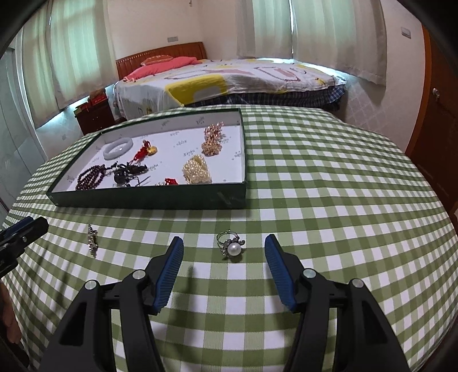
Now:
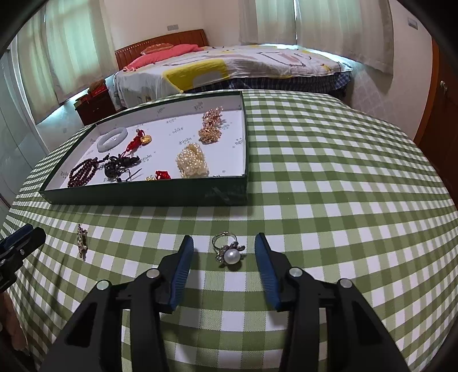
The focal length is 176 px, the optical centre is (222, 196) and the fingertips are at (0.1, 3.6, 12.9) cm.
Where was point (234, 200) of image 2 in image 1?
[234, 204]
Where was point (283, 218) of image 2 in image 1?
[277, 219]
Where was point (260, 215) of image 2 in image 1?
[257, 216]
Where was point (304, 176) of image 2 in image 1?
[295, 184]
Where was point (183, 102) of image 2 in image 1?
[186, 117]
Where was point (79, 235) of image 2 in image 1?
[90, 234]
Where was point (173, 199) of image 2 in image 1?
[181, 203]
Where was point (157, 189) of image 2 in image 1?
[165, 194]
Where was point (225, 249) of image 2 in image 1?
[228, 242]
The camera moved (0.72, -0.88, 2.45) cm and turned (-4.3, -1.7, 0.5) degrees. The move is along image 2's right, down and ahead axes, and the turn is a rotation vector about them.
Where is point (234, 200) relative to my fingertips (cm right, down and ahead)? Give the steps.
In image 1: (234, 204)
Lens distortion: small
With the camera's turn undone = (234, 204) rotated by (4.3, 1.7, -0.5) degrees = (239, 191)
Disparity in y = 191 - 200 = -9 px, too small to triangulate
Depth by eye ≈ 14.5 cm
Right of the camera = (x - centre x) · depth / focal length = (234 - 222) · 14.5 / 176 = 1.0 cm
Down from the camera = (y - centre y) · depth / focal length = (200 - 196) · 14.5 / 176 = 0.3 cm
Offset = (right, down, depth) - fingertips = (1.0, 0.3, 14.5) - (0.1, 3.6, 12.9) = (0.9, -3.3, 1.6) cm
Would the fingertips close on that exact spot? no
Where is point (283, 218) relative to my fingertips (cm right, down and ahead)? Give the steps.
In image 1: (277, 219)
Lens distortion: small
With the camera's turn undone = (277, 219) rotated by (4.3, 1.7, -0.5) degrees = (283, 205)
Disparity in y = 205 - 218 = -13 px
Pixels from centre = 205 - 196 = 9 px
Depth = (focal length · move down - pixels from centre · move ahead) / disparity = (176 · (-0.88) - 9 · 2.45) / (-13) = (-154.88 - 22.05) / (-13) = -176.93 / (-13) = 13.6 cm
Right of the camera ≈ 4.9 cm
Down from the camera ≈ 1.7 cm
Offset = (right, down, depth) - fingertips = (4.9, 1.7, 13.6) - (0.1, 3.6, 12.9) = (4.8, -1.9, 0.7) cm
Would the fingertips close on that exact spot? maybe
